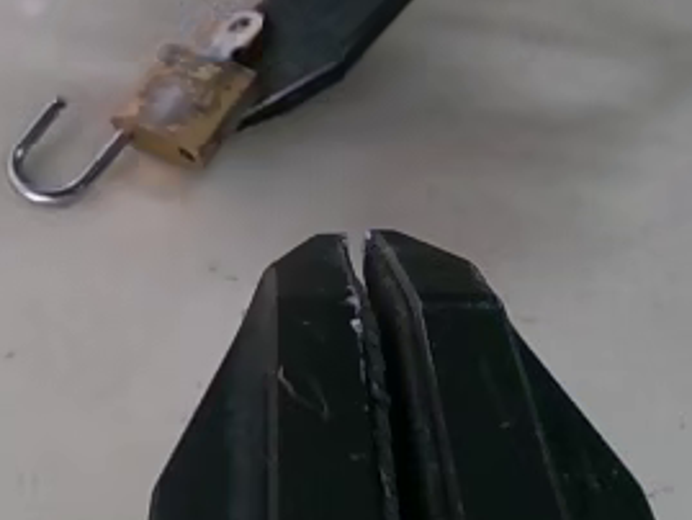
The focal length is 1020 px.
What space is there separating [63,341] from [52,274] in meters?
0.015

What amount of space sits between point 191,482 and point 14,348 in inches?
5.02

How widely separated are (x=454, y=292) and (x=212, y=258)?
0.125 m

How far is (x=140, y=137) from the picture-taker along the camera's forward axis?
207 mm

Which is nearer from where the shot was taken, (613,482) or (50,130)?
(613,482)

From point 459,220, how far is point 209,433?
5.80 inches

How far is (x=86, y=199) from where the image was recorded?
0.203 meters

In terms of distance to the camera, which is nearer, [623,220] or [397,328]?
[397,328]

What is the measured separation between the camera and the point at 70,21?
0.753 ft

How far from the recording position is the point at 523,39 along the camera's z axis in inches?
9.60

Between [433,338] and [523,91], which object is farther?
[523,91]

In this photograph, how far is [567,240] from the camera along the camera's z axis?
8.38 inches

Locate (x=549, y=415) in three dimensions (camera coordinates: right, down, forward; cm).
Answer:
(1.3, 1.0, 7.0)

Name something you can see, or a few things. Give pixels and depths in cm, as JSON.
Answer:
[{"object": "brass padlock", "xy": [178, 101], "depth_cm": 20.4}, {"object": "key", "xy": [235, 32], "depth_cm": 21.5}]

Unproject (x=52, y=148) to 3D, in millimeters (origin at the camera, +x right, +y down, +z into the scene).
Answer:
(-62, -24, 209)

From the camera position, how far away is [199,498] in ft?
0.213

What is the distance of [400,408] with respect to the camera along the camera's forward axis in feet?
0.236

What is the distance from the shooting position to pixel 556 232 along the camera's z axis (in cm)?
21.4
